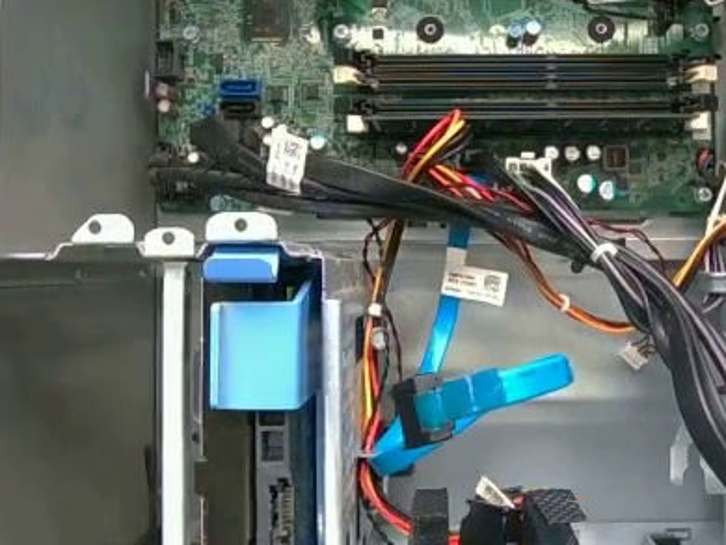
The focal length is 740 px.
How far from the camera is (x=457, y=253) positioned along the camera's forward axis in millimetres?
277

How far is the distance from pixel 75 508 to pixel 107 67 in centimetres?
15.7

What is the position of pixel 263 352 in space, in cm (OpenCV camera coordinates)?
(-2.4, 1.9, 18.5)

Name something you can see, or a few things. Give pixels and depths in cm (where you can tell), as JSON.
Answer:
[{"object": "slack blue cable", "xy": [484, 393]}, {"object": "disk", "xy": [255, 345], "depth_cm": 18.6}]

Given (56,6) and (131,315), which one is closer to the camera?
(56,6)

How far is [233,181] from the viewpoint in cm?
26.7

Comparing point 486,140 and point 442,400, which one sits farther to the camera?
point 486,140

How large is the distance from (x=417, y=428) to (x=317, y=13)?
0.619ft

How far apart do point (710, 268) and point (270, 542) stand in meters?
0.203

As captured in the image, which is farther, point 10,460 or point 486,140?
point 486,140

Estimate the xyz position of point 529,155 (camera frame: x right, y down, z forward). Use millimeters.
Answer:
(68, -48, 295)

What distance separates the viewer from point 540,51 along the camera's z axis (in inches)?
12.33

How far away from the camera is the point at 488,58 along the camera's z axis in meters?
0.308

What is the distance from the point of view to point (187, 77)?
1.086 feet

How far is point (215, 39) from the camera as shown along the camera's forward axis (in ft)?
1.081

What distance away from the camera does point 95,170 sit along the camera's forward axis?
10.72 inches

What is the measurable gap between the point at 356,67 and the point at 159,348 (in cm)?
15.7

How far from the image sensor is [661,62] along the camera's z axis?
0.302 metres
